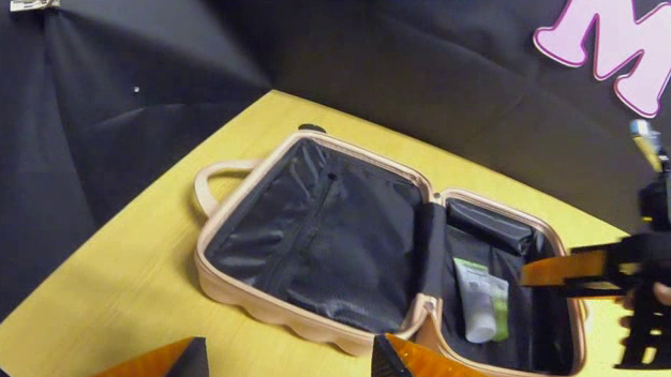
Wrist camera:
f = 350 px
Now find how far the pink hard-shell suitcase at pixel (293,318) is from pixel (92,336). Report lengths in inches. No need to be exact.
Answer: 8 inches
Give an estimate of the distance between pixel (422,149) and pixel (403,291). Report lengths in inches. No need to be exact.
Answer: 16 inches
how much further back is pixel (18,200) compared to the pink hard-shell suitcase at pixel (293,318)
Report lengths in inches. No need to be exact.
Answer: 4 inches
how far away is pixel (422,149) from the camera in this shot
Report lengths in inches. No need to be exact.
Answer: 27 inches
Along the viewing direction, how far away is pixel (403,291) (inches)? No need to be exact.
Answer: 14 inches
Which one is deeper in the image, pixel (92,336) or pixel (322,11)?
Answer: pixel (322,11)
